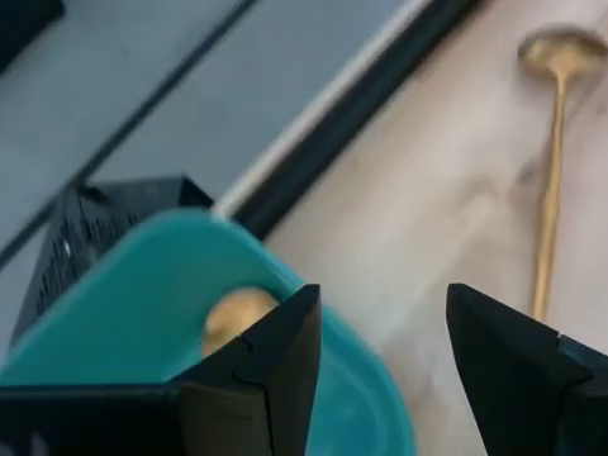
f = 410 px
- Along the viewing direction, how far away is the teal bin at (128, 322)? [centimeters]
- 19.9 cm
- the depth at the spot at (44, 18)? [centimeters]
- 207.7 cm
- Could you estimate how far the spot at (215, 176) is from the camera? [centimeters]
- 138.9 cm
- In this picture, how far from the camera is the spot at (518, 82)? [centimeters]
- 23.8 cm
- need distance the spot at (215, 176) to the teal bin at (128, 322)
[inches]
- 48.2 in
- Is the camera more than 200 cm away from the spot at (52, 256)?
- no
